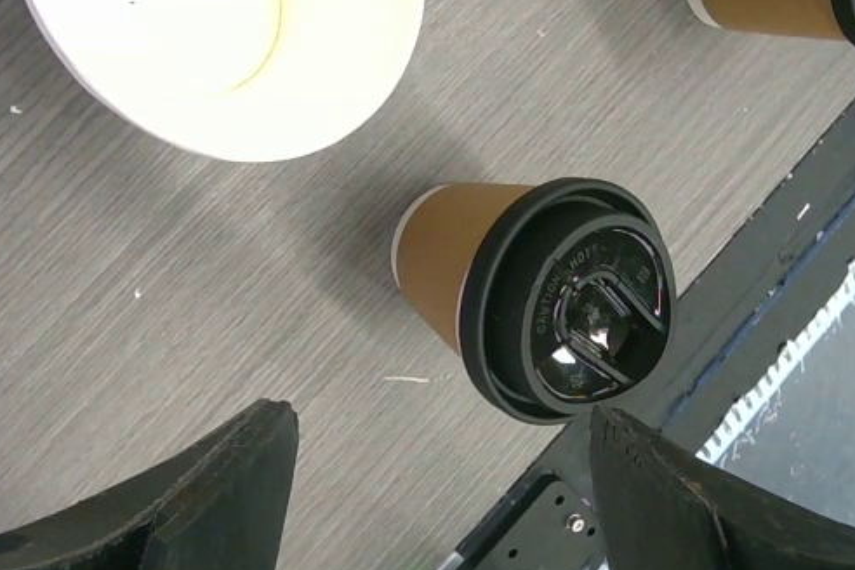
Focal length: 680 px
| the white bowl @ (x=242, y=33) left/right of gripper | left |
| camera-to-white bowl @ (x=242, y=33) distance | 23 centimetres |
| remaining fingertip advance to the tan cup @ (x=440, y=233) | 11 centimetres |
